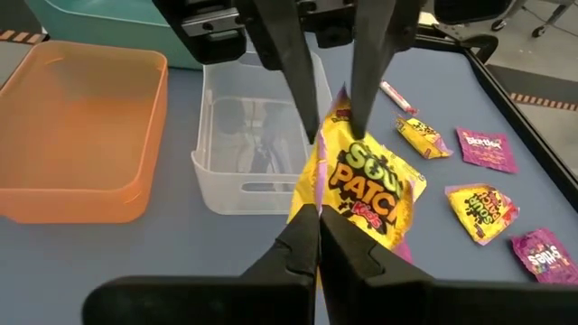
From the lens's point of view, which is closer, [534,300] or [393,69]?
[534,300]

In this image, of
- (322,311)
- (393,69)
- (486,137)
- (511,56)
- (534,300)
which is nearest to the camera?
(534,300)

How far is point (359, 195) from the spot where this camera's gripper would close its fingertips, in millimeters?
24

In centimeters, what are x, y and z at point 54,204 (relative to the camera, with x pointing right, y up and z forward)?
(-18.2, -3.1, 22.3)

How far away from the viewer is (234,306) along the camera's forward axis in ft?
0.117

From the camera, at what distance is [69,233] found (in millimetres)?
256

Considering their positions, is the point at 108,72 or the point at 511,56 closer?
the point at 108,72

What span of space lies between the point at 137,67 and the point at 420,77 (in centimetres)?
46.0

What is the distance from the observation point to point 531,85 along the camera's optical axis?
2.469 metres

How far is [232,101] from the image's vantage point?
15.65 inches

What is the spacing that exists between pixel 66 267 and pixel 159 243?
0.235 feet

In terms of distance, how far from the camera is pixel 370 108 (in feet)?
0.412

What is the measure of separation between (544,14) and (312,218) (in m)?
4.675

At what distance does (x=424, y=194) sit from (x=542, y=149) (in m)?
0.250

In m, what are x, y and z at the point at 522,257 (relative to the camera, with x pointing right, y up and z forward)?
(0.264, -0.106, 0.330)

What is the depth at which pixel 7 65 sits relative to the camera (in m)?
0.354

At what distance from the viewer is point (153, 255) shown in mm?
258

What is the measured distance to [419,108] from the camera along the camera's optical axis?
47.4cm

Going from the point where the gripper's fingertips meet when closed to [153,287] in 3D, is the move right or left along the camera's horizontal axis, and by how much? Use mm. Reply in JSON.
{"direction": "left", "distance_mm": 27}

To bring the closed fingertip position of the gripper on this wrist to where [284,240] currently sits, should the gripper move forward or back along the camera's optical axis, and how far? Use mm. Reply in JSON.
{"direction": "back", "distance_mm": 35}

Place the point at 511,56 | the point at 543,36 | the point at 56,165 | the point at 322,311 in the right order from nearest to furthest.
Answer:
the point at 322,311, the point at 56,165, the point at 511,56, the point at 543,36

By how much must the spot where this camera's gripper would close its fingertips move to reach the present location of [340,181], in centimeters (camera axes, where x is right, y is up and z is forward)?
(1.0, 1.2, 1.4)

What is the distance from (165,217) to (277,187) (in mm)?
113

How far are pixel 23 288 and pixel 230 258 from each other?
0.159 meters

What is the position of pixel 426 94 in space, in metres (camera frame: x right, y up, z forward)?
(0.235, 0.121, 0.503)

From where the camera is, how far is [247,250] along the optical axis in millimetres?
279

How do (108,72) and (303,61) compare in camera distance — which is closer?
(303,61)
